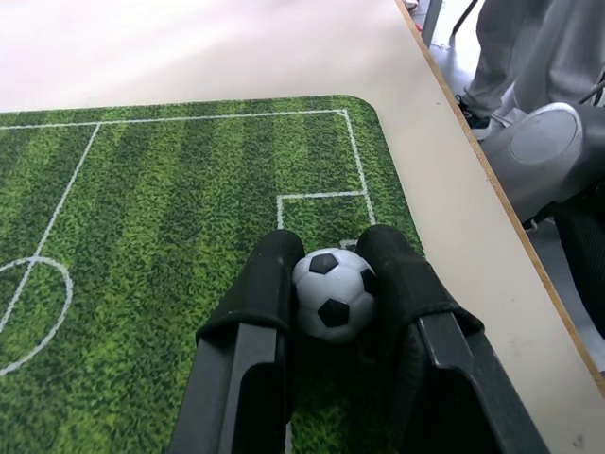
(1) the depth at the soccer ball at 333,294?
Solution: 8 centimeters.
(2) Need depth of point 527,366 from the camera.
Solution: Estimated at 9 centimeters.
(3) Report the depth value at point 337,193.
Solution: 13 centimeters from the camera.
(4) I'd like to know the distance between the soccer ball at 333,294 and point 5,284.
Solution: Roughly 10 centimeters in a straight line.
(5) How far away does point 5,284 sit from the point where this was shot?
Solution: Estimated at 11 centimeters.
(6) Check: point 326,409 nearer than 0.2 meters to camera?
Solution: Yes
